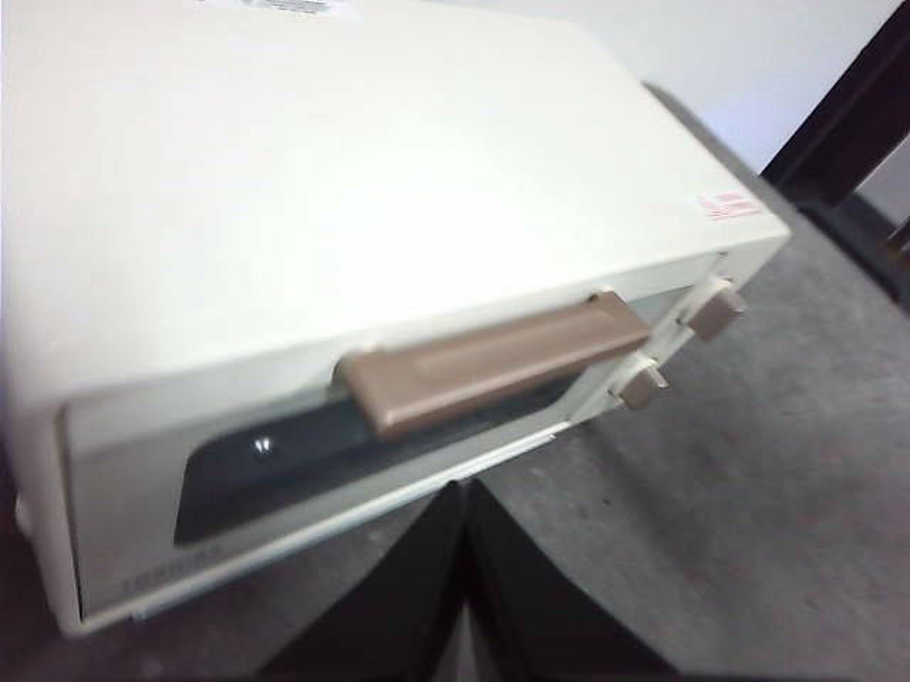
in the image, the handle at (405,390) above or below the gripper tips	Above.
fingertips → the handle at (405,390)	8cm.
